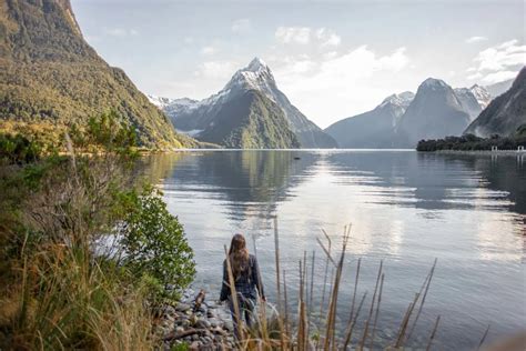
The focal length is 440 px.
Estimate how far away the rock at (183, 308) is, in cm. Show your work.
Edges: (175, 307), (190, 309)
Real size ≈ 34.6 cm
Size in pixels = √((190 - 175)² + (309 - 307)²) = 15 px
Depth = focal length · real size / size in pixels = 440 · 34.6 / 15 = 1014.9 cm
